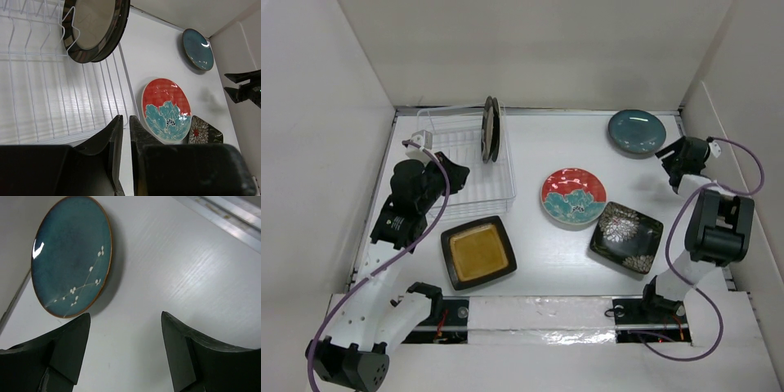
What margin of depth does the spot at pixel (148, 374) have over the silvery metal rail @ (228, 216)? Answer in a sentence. The spot at pixel (148, 374) sits deeper in the scene than the silvery metal rail @ (228, 216), by 38 mm.
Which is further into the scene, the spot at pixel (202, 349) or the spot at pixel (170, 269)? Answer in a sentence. Ranking the spot at pixel (202, 349) and the spot at pixel (170, 269) by depth, the farther comes out as the spot at pixel (170, 269).
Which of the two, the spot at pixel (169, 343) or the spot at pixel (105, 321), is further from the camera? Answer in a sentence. Between the spot at pixel (105, 321) and the spot at pixel (169, 343), the one that lies farther from the camera is the spot at pixel (105, 321).
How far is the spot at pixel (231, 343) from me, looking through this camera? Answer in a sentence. In camera coordinates, the spot at pixel (231, 343) has a depth of 175 mm.
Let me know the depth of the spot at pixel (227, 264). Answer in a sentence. Looking through the camera, the spot at pixel (227, 264) is about 180 mm away.
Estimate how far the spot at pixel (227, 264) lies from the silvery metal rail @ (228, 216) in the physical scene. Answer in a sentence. From the silvery metal rail @ (228, 216) to the spot at pixel (227, 264) it is 56 mm.
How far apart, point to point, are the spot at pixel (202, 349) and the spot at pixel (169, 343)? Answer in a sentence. The real-world distance between the spot at pixel (202, 349) and the spot at pixel (169, 343) is approximately 54 mm.
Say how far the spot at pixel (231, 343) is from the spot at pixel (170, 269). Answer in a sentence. The segment joining the spot at pixel (231, 343) and the spot at pixel (170, 269) has a length of 110 mm.
